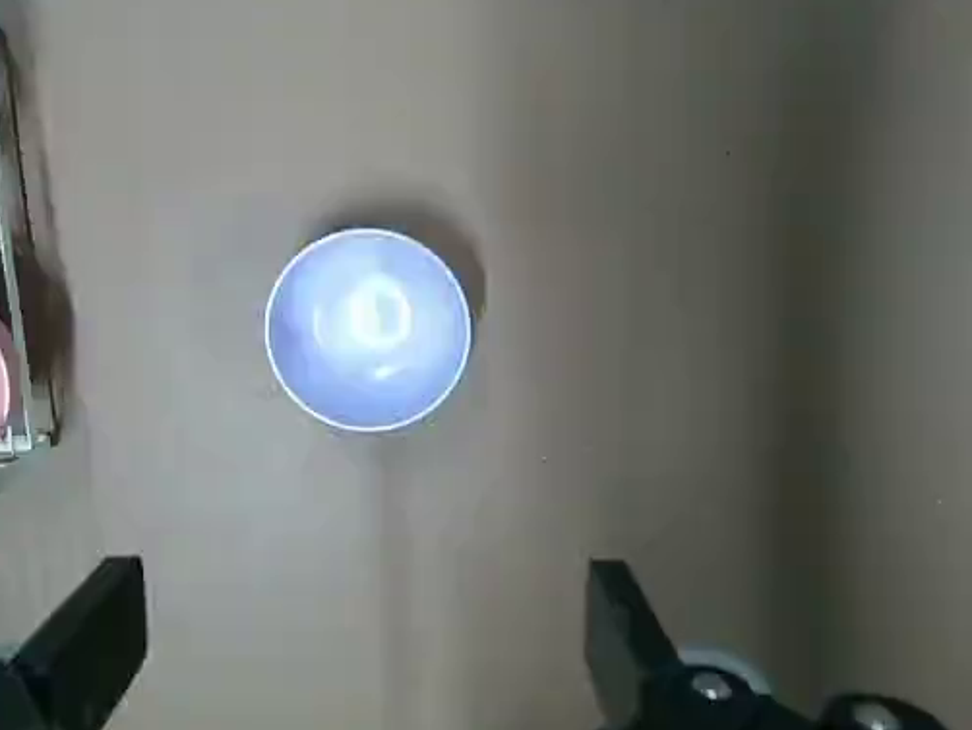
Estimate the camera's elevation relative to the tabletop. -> It's 538 millimetres up.
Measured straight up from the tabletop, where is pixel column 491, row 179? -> It's 0 millimetres up.
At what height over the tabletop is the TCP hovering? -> I'd estimate 394 millimetres.
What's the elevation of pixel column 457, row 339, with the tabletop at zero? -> It's 28 millimetres up.
